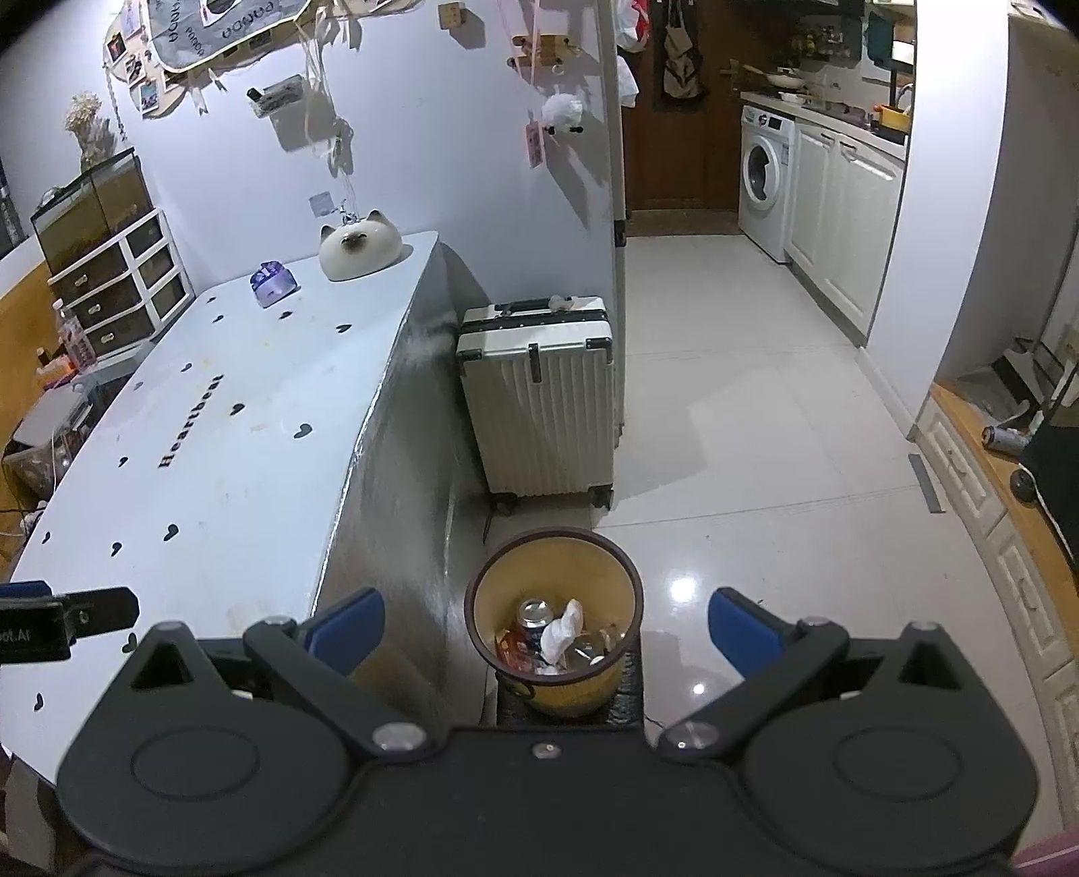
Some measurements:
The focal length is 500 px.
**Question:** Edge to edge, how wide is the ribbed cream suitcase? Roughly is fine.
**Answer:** about 33 cm

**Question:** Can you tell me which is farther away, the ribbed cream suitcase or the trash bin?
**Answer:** the ribbed cream suitcase

